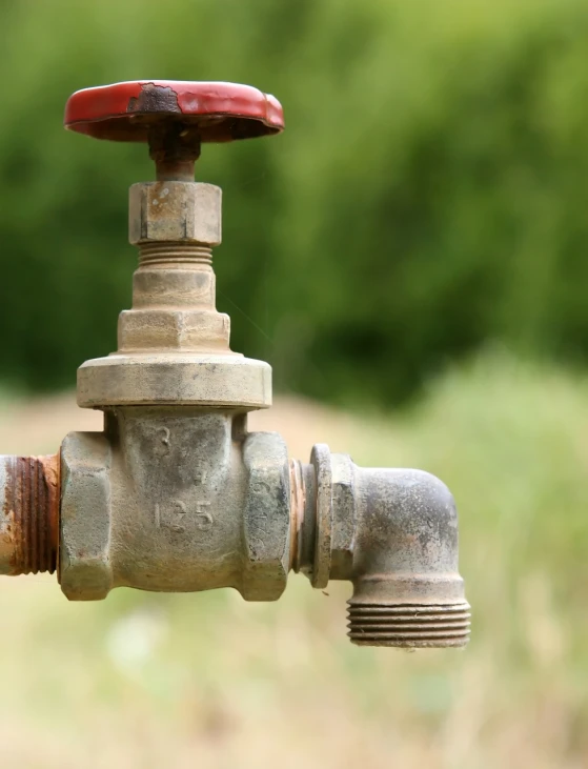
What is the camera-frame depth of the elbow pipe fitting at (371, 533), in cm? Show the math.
Edges: (381, 468), (381, 646)
True span parallel to the image plane ≈ 4.0 cm
Apparent span = 646 − 468 = 178 px
Focal length ≈ 2480 px
Depth = focal length × true span ÷ apparent span = 2480 × 4.0 ÷ 178 = 55.7 cm
